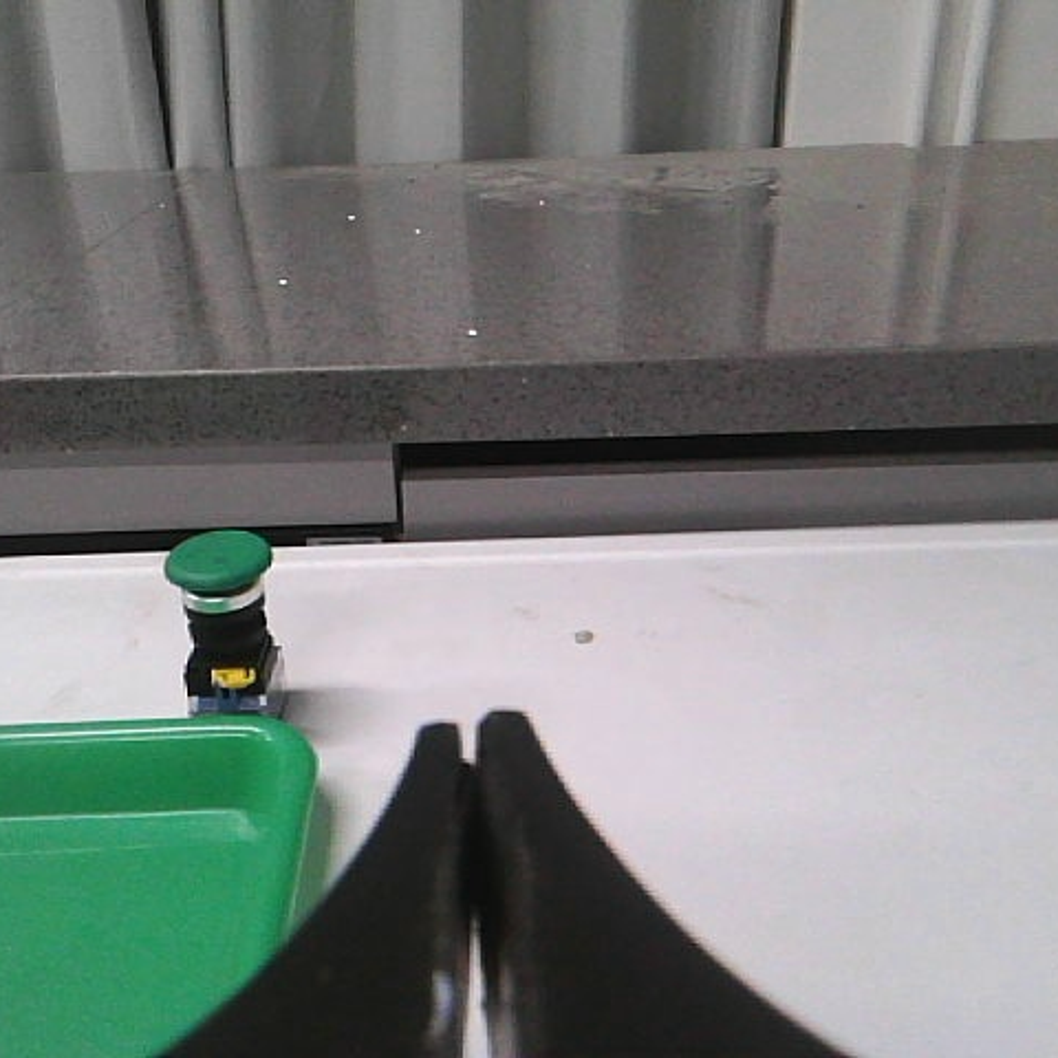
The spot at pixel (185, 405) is 8.4 centimeters above the table.
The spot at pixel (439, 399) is 8.3 centimeters above the table.
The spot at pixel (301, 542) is 0.0 centimeters above the table.
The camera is 26.8 centimeters above the table.
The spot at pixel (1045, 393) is 7.6 centimeters above the table.
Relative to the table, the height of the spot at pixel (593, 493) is 2.3 centimeters.
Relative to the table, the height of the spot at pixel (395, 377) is 9.4 centimeters.
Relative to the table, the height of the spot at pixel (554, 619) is 0.0 centimeters.
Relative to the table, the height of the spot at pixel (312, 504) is 2.2 centimeters.
